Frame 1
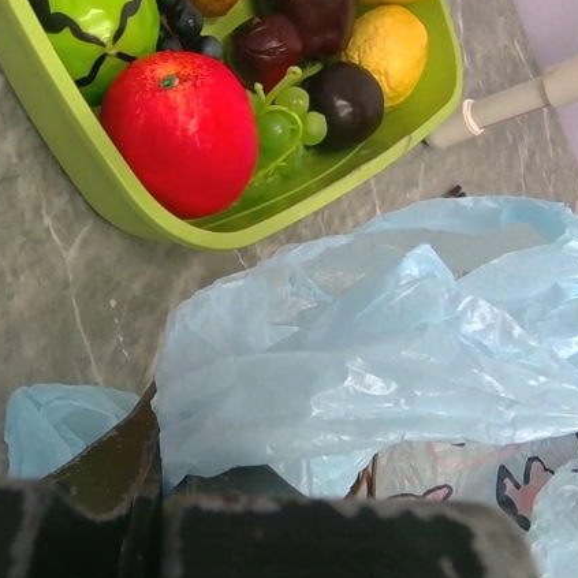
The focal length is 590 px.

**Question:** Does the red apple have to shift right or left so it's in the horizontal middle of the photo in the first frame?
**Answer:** right

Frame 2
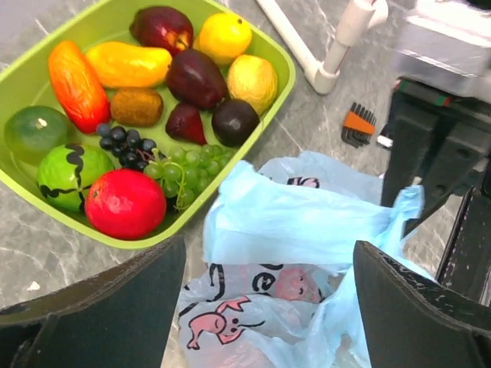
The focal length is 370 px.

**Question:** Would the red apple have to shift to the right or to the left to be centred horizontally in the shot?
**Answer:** right

